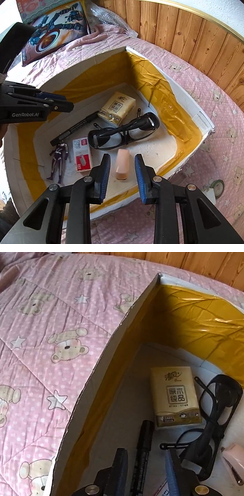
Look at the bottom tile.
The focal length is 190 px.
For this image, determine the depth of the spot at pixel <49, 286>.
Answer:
roughly 32.6 cm
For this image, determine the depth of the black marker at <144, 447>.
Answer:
roughly 18.5 cm
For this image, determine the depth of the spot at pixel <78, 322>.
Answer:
roughly 28.3 cm
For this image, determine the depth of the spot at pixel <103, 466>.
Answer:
roughly 18.1 cm
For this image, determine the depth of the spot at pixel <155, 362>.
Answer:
roughly 24.7 cm
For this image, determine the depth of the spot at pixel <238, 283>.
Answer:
roughly 38.5 cm
